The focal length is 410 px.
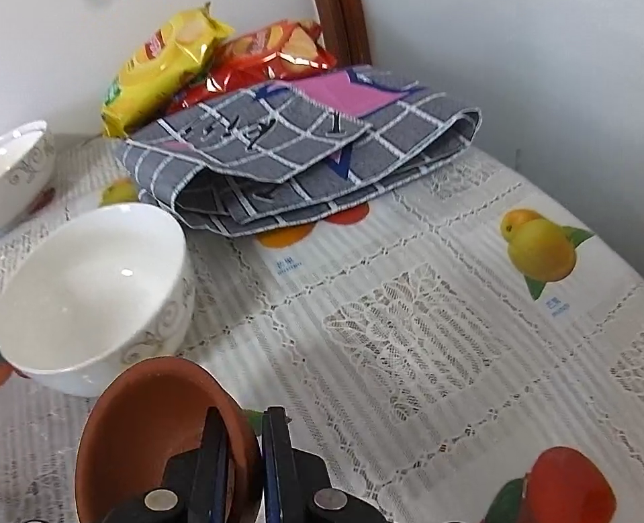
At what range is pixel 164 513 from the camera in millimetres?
64

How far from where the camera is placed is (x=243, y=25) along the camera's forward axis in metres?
0.54

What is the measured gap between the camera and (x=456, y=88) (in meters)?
0.48

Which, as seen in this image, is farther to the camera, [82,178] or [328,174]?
[82,178]

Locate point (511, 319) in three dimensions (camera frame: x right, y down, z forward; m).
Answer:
(0.109, 0.029, 0.217)

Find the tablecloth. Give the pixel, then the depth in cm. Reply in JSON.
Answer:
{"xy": [439, 327], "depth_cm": 21.9}

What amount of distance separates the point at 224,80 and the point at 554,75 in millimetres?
350

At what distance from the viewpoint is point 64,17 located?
0.40 meters

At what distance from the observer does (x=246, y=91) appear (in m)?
0.36

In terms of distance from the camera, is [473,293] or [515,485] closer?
[515,485]

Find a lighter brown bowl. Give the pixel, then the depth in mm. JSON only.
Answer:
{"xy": [157, 435], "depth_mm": 115}

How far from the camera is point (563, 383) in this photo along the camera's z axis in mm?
186

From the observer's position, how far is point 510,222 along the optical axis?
27.2 centimetres

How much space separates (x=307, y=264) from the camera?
26.3 centimetres

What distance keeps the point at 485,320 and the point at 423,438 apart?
3.09 inches

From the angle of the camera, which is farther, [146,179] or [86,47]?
[86,47]

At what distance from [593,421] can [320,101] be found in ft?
1.03

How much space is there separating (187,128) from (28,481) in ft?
1.00

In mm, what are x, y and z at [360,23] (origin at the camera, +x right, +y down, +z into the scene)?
(75, -367, 562)
